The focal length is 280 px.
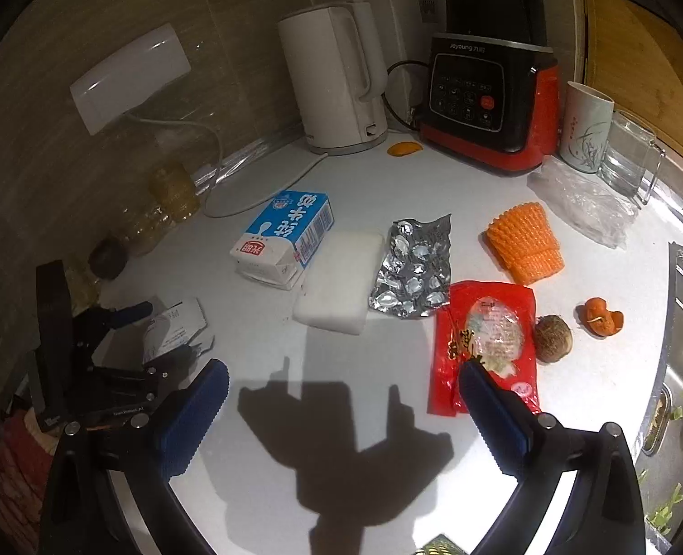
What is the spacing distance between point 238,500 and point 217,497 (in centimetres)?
2.2

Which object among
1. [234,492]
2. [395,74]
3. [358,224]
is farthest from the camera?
[395,74]

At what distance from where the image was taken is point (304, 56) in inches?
12.12

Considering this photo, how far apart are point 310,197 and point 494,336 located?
225 millimetres

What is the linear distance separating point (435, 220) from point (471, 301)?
0.104 meters

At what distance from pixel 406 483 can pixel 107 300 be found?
0.485m

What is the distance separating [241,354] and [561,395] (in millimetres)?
276

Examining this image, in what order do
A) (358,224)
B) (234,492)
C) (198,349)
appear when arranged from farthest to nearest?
1. (358,224)
2. (198,349)
3. (234,492)

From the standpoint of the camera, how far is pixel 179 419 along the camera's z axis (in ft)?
0.218

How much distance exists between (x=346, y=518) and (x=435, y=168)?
1.325 ft

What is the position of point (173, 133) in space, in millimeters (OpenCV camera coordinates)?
(-286, -248, 367)

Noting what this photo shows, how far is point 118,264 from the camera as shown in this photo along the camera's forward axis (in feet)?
1.212

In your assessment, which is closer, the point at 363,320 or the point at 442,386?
the point at 442,386

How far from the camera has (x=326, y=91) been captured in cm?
34.7

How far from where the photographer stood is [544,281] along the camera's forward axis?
214mm

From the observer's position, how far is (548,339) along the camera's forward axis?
16.1cm

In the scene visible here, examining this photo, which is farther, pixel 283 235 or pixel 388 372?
pixel 283 235

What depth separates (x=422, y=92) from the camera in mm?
405

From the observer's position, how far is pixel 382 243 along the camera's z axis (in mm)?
262

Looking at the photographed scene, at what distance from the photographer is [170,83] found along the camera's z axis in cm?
29.3

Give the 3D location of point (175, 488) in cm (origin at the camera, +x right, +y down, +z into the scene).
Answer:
(-14.6, 18.5, 15.9)

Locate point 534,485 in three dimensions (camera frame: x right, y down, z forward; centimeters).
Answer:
(4.9, 5.2, 4.2)

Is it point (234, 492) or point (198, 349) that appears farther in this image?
point (198, 349)
